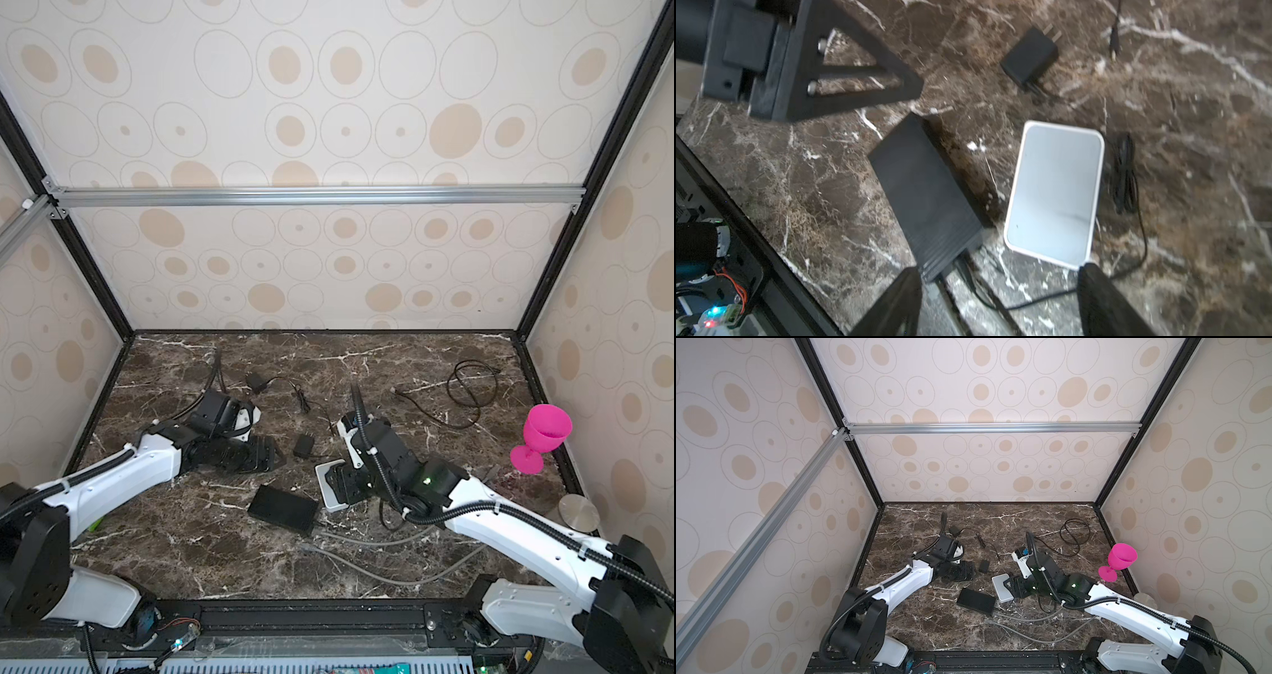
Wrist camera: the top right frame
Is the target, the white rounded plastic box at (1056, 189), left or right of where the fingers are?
I'm going with right.
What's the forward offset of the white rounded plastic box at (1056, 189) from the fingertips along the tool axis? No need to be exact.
11 cm along the approach axis.
